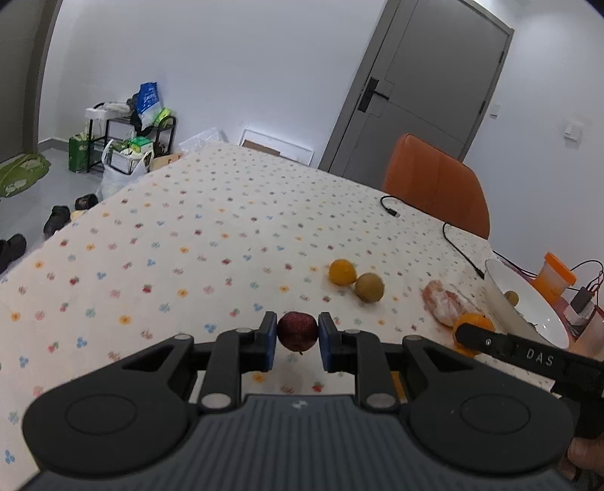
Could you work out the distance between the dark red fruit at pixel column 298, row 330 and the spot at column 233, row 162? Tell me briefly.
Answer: The distance is about 38.4 cm.
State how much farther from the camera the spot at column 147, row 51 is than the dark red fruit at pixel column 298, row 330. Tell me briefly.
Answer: by 121.9 cm
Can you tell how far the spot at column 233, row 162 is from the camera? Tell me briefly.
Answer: The camera is 44.7 cm from the spot at column 233, row 162.
